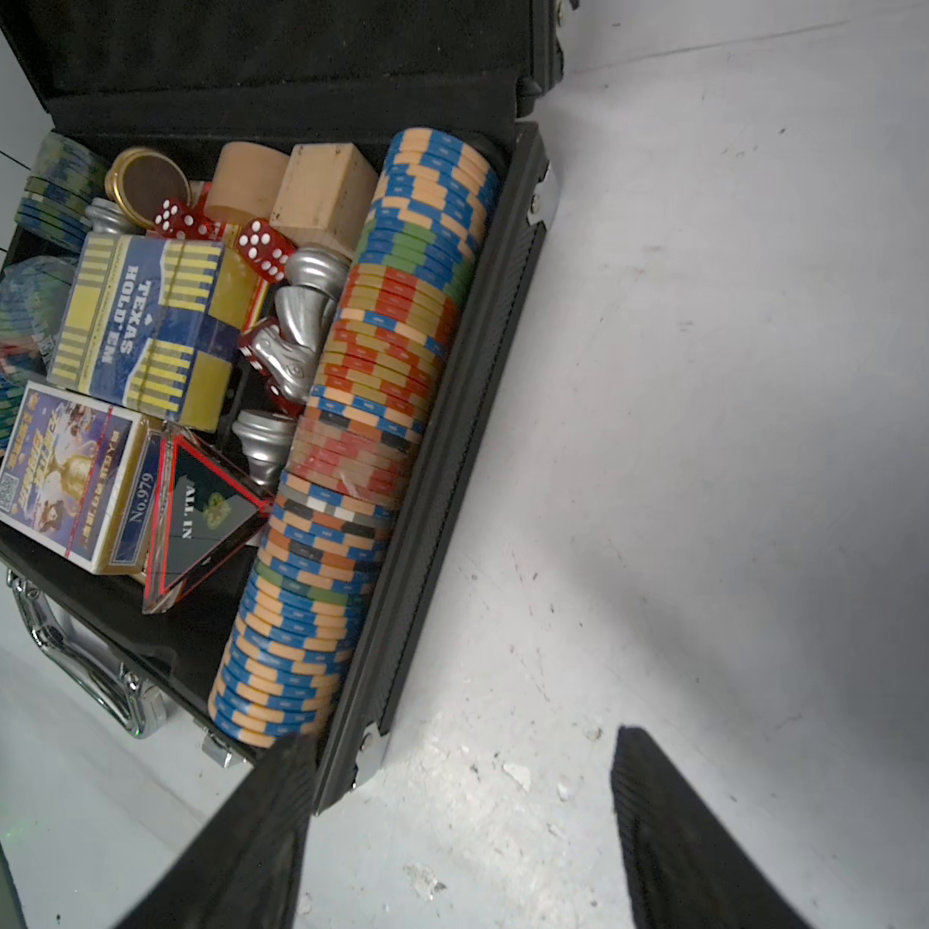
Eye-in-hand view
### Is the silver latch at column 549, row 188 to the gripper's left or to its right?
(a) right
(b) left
a

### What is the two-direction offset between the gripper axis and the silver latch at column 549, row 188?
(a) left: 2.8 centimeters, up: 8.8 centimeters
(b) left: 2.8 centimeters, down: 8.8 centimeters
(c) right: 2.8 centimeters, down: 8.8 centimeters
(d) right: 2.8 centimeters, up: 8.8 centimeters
d

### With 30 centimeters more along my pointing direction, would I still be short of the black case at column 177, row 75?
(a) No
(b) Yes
a

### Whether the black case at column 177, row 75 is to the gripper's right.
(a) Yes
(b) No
b

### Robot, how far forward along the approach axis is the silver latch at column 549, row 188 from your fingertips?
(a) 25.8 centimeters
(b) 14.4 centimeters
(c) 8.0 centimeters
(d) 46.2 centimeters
b

